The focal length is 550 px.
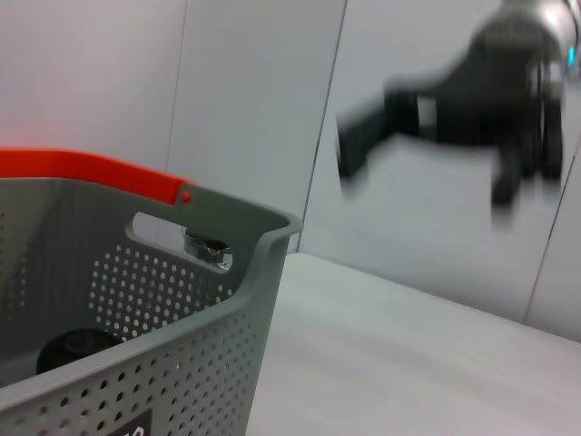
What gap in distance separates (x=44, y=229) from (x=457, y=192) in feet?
2.039

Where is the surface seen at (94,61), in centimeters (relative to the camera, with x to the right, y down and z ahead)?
(-17.0, -14.4, 50.0)

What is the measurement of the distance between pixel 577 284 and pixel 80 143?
2.333 feet

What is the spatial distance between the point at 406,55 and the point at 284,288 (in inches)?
16.28

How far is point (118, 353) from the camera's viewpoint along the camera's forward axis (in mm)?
241

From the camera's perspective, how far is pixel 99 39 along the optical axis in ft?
1.632

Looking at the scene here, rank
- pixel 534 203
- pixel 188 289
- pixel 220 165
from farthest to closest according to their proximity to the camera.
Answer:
pixel 534 203 > pixel 220 165 > pixel 188 289

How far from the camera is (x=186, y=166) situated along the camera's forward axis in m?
0.655

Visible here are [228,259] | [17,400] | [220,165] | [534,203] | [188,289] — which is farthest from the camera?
[534,203]

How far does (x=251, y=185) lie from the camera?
798 millimetres

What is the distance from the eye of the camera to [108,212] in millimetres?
483

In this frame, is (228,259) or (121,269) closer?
(121,269)

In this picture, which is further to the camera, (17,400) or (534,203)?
(534,203)

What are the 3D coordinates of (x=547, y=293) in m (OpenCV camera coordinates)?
(0.396, 0.109, 0.840)

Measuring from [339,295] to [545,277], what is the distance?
311 mm

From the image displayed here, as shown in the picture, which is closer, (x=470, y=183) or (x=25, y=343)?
(x=25, y=343)

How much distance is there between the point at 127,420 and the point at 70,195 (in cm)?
27.1

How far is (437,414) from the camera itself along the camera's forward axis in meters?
0.542

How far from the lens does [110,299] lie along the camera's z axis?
0.493 metres

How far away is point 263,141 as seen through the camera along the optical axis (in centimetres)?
79.5

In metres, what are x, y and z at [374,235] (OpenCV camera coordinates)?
(0.153, 0.024, 0.938)

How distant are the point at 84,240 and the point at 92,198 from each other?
0.038 meters

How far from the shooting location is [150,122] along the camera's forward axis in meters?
0.583
